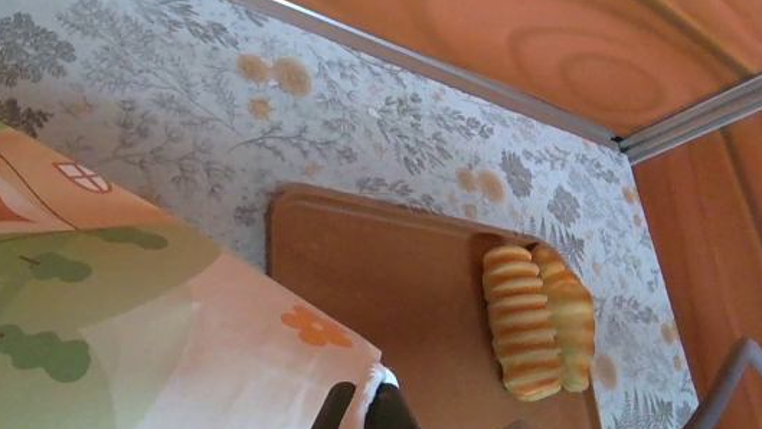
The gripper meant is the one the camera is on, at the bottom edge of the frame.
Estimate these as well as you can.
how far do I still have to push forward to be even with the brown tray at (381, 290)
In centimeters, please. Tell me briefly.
33 cm along the approach axis.
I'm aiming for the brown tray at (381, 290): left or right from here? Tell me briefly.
I'd say right.
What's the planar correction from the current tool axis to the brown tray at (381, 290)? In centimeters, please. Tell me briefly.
Move the gripper 2 cm right and 20 cm down.
